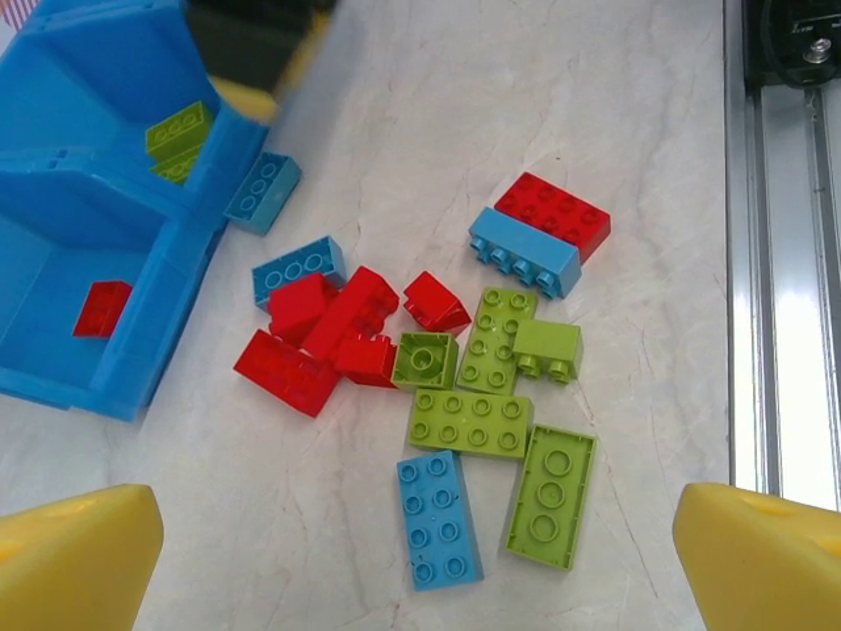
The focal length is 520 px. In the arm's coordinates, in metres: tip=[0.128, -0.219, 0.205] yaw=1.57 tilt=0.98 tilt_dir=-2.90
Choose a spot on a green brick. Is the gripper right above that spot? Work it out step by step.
Green brick: at (559, 459)
Spot straight below the gripper: (546, 554)
Gap right in the image ~ 0.012 m
Gap up in the image ~ 0.044 m
Image right, in the arm's axes = (cos(yaw), sin(yaw)) = (cos(1.57), sin(1.57)) = (0.001, 1.000)
Image up, in the arm's axes = (-sin(yaw), cos(yaw)) = (-1.000, 0.001)
Move = gap right * image right + gap up * image up = 0.012 * (0.001, 1.000) + 0.044 * (-1.000, 0.001) = (-0.044, 0.012) m
Target = tip + move = (0.128, -0.219) + (-0.044, 0.012) = (0.084, -0.207) m
Length of the move = sqrt((-0.044)**2 + 0.012**2) = 0.046 m
Lined up (within 0.02 m)? 0.046 >= 0.02, so no
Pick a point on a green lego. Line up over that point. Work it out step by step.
Green lego: at (549, 347)
Spot straight below the gripper: (546, 554)
Gap right in the image ~ 0.017 m
Gap up in the image ~ 0.095 m
Image right, in the arm's axes = (cos(yaw), sin(yaw)) = (cos(1.57), sin(1.57)) = (0.001, 1.000)
Image up, in the arm's axes = (-sin(yaw), cos(yaw)) = (-1.000, 0.001)
Move = gap right * image right + gap up * image up = 0.017 * (0.001, 1.000) + 0.095 * (-1.000, 0.001) = (-0.095, 0.017) m
Target = tip + move = (0.128, -0.219) + (-0.095, 0.017) = (0.033, -0.202) m
Length of the move = sqrt((-0.095)**2 + 0.017**2) = 0.097 m
Lined up before moving (within 0.02 m)? 0.097 >= 0.02, so no
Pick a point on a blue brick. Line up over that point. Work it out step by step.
Blue brick: at (434, 492)
Spot straight below the gripper: (546, 554)
Gap right in the image ~ -0.050 m
Gap up in the image ~ 0.030 m
Image right, in the arm's axes = (cos(yaw), sin(yaw)) = (cos(1.57), sin(1.57)) = (0.001, 1.000)
Image up, in the arm's axes = (-sin(yaw), cos(yaw)) = (-1.000, 0.001)
Move = gap right * image right + gap up * image up = -0.050 * (0.001, 1.000) + 0.030 * (-1.000, 0.001) = (-0.030, -0.050) m
Target = tip + move = (0.128, -0.219) + (-0.030, -0.050) = (0.098, -0.269) m
Length of the move = sqrt((-0.030)**2 + (-0.050)**2) = 0.058 m
Lined up before moving (within 0.02 m)? 0.058 >= 0.02, so no
